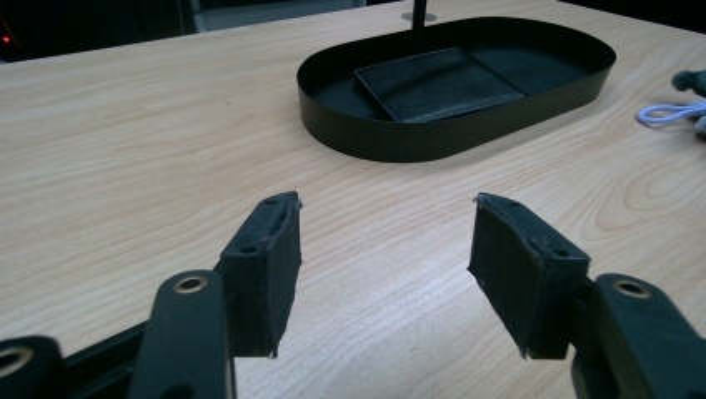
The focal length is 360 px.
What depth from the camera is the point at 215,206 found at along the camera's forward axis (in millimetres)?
209

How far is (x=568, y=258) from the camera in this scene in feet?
0.225

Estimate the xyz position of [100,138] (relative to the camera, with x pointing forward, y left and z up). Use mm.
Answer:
(262, 185, 45)

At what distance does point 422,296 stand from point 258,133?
17.3 cm

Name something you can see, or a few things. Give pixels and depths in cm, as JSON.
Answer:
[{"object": "tray", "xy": [400, 140], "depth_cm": 23.1}]

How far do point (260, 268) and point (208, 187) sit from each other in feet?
0.553

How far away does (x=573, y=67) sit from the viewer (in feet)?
1.193

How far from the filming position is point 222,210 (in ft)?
0.678

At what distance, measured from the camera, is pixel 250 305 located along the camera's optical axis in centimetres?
7.3

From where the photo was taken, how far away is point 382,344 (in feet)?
0.487

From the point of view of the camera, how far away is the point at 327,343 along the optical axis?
0.487 ft

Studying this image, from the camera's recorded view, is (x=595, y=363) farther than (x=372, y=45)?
No

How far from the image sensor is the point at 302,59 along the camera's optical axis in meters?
0.381

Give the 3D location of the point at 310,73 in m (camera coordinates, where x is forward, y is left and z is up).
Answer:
(0.300, 0.036, 0.105)

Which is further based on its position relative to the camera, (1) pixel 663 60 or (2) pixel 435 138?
(1) pixel 663 60

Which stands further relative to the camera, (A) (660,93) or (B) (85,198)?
(A) (660,93)

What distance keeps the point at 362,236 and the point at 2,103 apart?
0.333 m

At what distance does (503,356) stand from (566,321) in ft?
0.275
